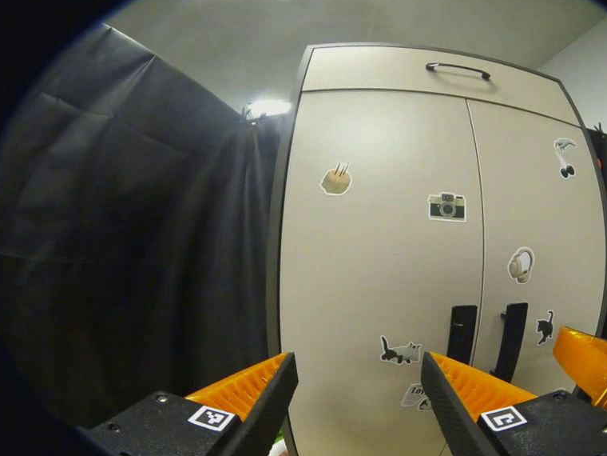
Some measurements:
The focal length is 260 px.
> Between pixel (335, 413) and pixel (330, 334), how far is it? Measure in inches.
6.0
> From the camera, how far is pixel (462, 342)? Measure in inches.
8.3
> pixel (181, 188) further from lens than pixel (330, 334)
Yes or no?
yes
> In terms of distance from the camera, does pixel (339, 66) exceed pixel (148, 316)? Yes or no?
no
